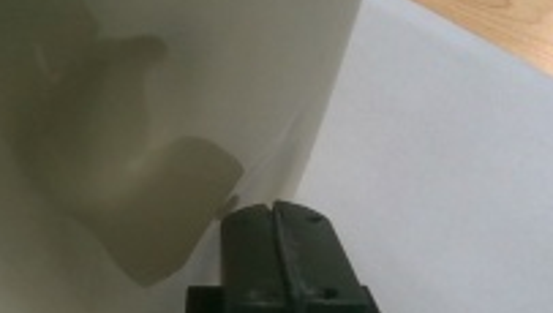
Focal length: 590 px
| distance camera to point column 540, row 170 | 174 mm. |
| depth to point column 459, row 63 | 197 mm. |
| closest to lens, point column 499, row 180 or point column 442, row 23 | Point column 499, row 180. |
| point column 502, row 235 distance from viewpoint | 159 mm. |
| camera-to-point column 431, row 262 distance | 150 mm. |
